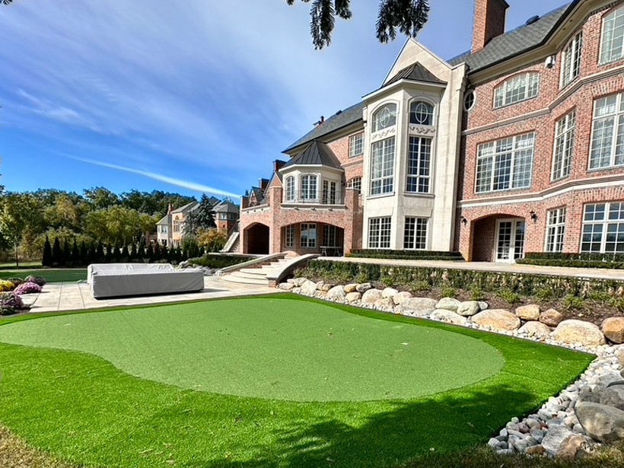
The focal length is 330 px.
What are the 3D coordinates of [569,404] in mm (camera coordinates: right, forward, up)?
(2950, 3385, -1949)

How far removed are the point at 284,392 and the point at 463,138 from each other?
702 inches

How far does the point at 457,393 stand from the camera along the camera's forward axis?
3653 mm

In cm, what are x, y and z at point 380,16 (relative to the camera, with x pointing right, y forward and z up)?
(69, 327, 213)

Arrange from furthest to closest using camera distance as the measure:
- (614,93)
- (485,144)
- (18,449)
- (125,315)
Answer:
(485,144)
(614,93)
(125,315)
(18,449)

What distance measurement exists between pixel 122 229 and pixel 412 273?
129 feet

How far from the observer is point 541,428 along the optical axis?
2910 mm

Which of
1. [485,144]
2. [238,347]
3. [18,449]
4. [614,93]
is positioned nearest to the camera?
[18,449]

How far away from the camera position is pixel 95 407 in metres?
3.38

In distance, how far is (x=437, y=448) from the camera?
255 centimetres

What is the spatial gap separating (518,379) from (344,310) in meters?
5.31

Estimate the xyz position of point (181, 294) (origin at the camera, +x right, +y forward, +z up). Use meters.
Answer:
(-4.57, 11.95, -2.21)

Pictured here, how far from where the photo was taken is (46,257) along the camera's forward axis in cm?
2623

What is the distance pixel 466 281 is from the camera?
29.9 feet

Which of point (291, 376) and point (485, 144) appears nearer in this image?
point (291, 376)

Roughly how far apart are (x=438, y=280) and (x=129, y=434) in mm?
8900

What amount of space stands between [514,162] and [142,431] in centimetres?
1767

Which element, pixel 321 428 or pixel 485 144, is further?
pixel 485 144

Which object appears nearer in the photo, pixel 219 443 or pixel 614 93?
pixel 219 443

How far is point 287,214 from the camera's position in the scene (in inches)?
825

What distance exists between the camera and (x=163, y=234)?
64778 millimetres

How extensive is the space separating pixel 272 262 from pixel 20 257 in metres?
29.9

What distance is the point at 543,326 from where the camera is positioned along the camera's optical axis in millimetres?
6489
